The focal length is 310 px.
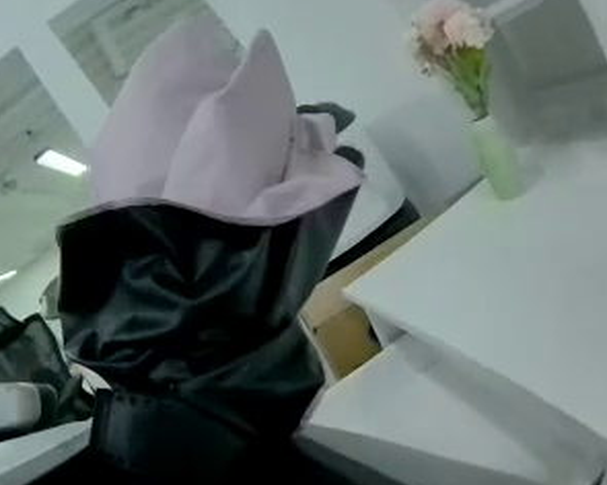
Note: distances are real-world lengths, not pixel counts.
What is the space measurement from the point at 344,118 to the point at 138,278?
1.001 meters

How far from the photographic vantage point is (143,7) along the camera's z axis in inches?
74.49

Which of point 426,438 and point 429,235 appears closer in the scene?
point 426,438

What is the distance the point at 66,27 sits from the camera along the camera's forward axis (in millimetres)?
1284

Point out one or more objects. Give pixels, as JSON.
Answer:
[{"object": "umbrella", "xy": [202, 231]}]

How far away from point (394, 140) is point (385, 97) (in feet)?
0.550

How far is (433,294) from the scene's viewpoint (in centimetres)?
40.5

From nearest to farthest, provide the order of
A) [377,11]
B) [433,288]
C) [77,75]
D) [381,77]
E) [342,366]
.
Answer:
[433,288], [342,366], [377,11], [381,77], [77,75]

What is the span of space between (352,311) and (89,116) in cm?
154.7

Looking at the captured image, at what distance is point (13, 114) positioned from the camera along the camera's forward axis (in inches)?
64.51

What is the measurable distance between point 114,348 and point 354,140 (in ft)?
3.255

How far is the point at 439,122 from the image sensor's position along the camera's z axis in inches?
37.39

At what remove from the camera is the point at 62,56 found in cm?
119.5

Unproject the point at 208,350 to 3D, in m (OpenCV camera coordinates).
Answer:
(-0.025, 0.030, 0.080)

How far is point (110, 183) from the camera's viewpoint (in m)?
0.085

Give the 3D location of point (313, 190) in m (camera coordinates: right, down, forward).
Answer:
(0.003, -0.016, 0.096)

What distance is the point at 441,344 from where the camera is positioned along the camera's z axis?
1.085 ft

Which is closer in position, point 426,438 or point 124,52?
point 426,438
